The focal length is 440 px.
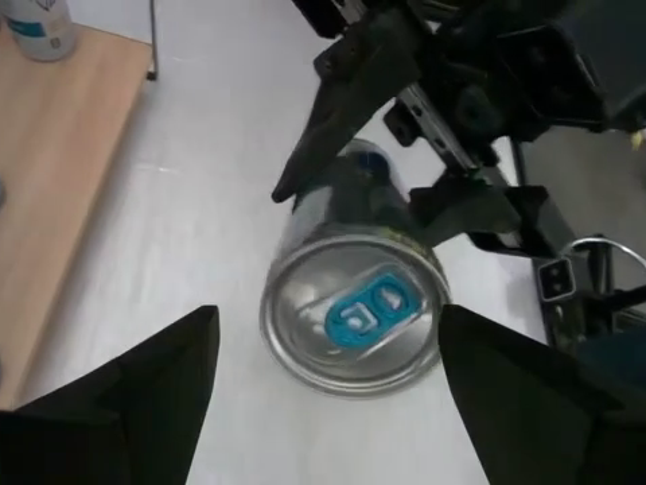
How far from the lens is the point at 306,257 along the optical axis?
0.387 ft

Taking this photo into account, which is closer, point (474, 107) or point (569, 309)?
point (474, 107)

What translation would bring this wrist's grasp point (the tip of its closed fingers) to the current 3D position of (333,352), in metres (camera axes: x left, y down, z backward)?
(-0.002, 0.011, -0.014)

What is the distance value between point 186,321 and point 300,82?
515 millimetres

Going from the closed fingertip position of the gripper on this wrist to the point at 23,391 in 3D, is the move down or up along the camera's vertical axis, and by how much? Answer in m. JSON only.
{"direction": "down", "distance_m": 0.100}

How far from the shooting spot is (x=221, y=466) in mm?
355

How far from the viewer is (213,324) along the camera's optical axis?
0.098 meters

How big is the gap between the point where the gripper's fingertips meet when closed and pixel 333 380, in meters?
0.026

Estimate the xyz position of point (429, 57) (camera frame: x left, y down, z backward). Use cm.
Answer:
(-4.7, -8.2, -19.7)

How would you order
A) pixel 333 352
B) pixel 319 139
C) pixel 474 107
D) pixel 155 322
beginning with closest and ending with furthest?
pixel 333 352
pixel 319 139
pixel 474 107
pixel 155 322

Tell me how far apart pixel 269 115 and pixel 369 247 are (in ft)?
1.442

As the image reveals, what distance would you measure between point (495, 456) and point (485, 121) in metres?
0.164

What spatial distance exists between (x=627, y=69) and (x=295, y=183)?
128 mm

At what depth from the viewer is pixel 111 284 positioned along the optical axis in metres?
0.384

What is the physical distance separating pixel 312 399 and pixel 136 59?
0.385 meters

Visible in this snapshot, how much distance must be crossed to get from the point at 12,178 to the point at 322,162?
313 mm

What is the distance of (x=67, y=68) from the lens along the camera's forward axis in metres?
0.409

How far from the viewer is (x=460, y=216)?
0.216 metres

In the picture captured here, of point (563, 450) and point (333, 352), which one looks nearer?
point (563, 450)

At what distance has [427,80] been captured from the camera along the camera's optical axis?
209mm

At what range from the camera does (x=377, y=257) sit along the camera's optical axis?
0.388 ft

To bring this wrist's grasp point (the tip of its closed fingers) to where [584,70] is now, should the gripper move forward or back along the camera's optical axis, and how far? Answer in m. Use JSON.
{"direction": "forward", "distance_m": 0.057}

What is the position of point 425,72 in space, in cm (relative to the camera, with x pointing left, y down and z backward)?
(-4.7, -7.8, -20.5)

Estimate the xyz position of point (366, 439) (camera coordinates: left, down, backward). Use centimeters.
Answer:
(-3.9, 18.1, -40.2)

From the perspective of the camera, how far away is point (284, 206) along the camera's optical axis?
1.559 ft

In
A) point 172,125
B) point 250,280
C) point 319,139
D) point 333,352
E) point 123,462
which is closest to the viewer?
point 123,462

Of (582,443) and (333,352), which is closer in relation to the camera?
(582,443)
